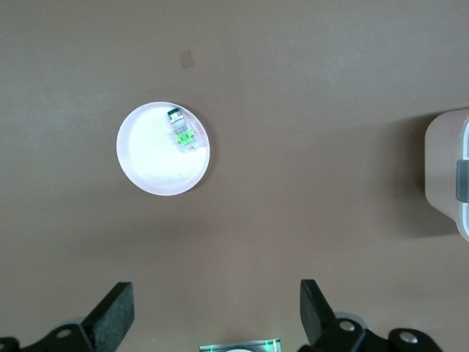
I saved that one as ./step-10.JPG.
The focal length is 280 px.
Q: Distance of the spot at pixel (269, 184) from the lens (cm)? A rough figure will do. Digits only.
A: 58
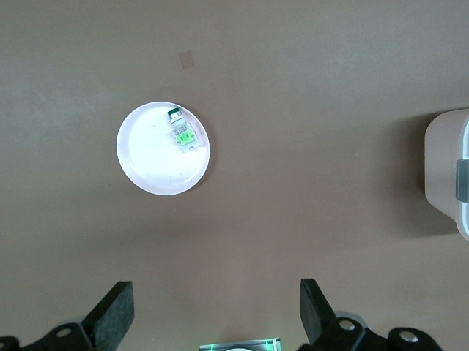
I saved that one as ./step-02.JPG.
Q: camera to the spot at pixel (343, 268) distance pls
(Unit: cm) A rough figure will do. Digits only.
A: 62
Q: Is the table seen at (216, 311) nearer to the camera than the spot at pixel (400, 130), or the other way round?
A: spot at pixel (400, 130)
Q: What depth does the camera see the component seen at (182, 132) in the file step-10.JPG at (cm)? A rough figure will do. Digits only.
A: 53
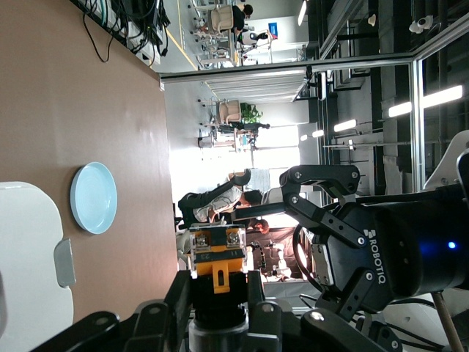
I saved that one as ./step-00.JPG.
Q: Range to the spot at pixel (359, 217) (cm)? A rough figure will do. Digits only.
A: 19
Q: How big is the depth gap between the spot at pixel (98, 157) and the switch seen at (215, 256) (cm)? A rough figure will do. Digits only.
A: 63
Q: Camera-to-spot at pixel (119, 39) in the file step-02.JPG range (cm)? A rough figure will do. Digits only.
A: 53
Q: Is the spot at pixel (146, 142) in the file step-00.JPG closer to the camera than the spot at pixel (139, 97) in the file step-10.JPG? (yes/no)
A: No.
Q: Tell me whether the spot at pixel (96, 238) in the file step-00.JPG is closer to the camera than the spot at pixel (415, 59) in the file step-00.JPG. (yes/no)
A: Yes.
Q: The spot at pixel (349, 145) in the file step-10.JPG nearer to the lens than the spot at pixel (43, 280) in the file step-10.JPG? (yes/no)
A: Yes.
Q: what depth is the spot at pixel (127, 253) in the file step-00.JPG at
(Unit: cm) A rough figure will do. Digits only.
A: 92
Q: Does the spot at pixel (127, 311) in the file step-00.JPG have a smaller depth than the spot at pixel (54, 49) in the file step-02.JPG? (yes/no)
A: No.
